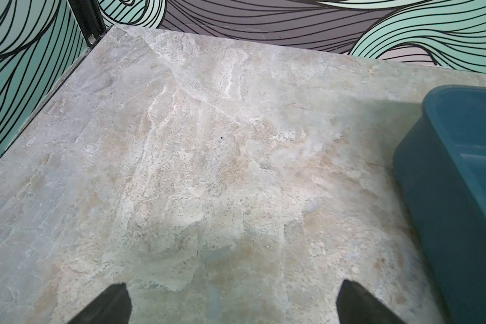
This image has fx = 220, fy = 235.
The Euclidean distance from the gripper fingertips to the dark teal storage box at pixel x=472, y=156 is 11.6 inches.
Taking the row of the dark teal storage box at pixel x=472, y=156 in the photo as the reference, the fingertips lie below it.
